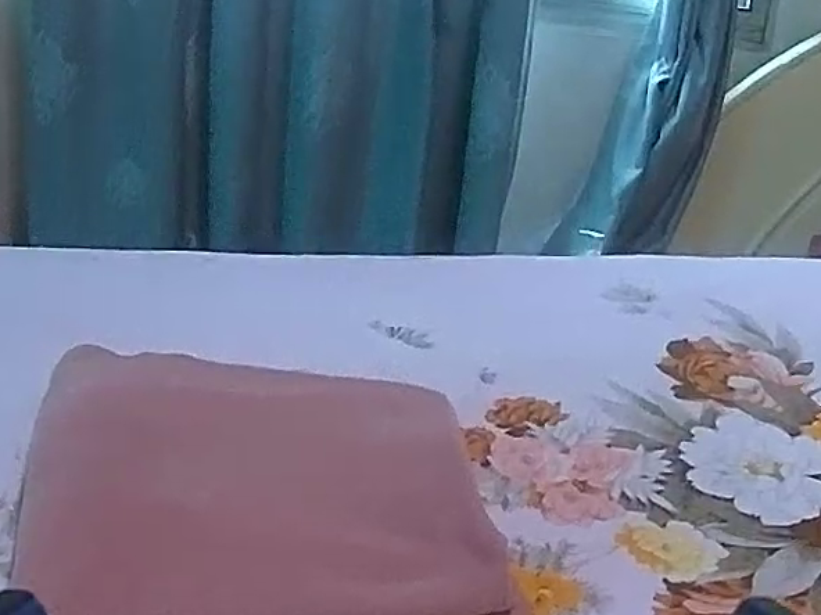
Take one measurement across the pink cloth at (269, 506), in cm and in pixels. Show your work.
Real span: about 25.5 cm
Edge pixels: (17, 506), (484, 506)
Span in pixels = 484 - 17 = 467 px
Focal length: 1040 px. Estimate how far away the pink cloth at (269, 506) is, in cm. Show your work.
Distance = focal length * real span / span in pixels = 1040 * 25.5 / 467 = 56.8 cm
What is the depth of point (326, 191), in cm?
179.8
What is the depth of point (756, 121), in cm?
182.8
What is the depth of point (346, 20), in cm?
167.0
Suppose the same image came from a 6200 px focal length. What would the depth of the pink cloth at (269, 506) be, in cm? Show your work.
Distance = focal length * real span / span in pixels = 6200 * 25.5 / 467 = 338.5 cm
